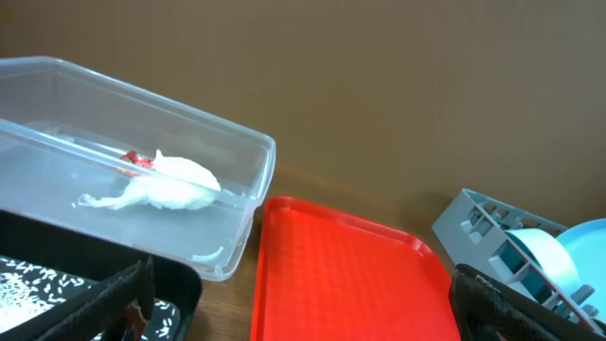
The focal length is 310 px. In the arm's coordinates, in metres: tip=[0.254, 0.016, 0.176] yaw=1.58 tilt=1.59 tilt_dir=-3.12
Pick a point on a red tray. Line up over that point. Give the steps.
Red tray: at (341, 276)
Going straight down, the gripper lands: below the image
Error right in the image ≈ 0.126 m
Error up in the image ≈ 0.230 m
Image right, in the arm's axes = (cos(yaw), sin(yaw)) = (cos(1.58), sin(1.58)) = (-0.009, 1.000)
Image up, in the arm's axes = (-sin(yaw), cos(yaw)) = (-1.000, -0.009)
Move = error right × image right + error up × image up = 0.126 × (-0.009, 1.000) + 0.230 × (-1.000, -0.009) = (-0.231, 0.124) m
Target = tip + move = (0.254, 0.016) + (-0.231, 0.124) = (0.023, 0.140) m
Distance to move = √((-0.231)² + 0.124²) = 0.262 m
Lined up before the move (within 0.02 m)? 0.262 ≥ 0.02, so no
